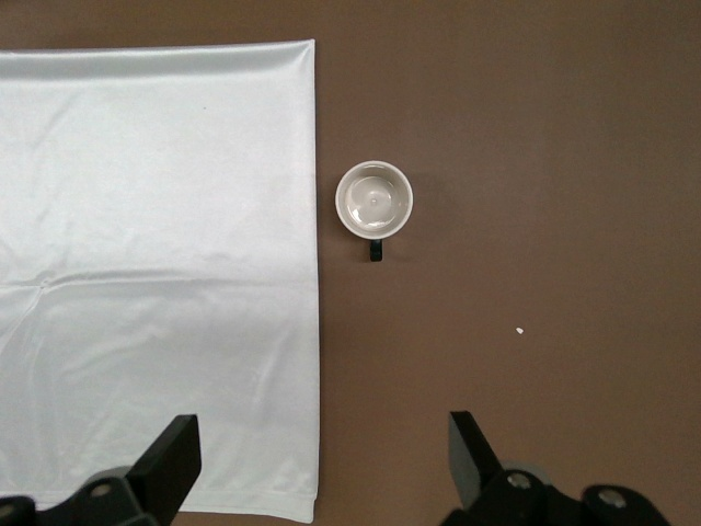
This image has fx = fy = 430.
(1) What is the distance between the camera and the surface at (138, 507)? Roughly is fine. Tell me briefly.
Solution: Close to 10 cm.
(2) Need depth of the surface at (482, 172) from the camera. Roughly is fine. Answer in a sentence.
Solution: The surface at (482, 172) sits about 59 cm away.
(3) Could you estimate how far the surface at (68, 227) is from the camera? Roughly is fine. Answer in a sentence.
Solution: It's roughly 63 cm from the lens.
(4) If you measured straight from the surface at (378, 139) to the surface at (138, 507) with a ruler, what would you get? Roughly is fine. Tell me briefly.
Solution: roughly 55 cm
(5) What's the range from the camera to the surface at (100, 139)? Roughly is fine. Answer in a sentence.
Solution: It's 61 cm away.
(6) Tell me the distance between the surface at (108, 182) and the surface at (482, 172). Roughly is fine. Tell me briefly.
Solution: Somewhere around 54 cm.
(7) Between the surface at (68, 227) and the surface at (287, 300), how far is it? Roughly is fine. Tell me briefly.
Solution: ~35 cm
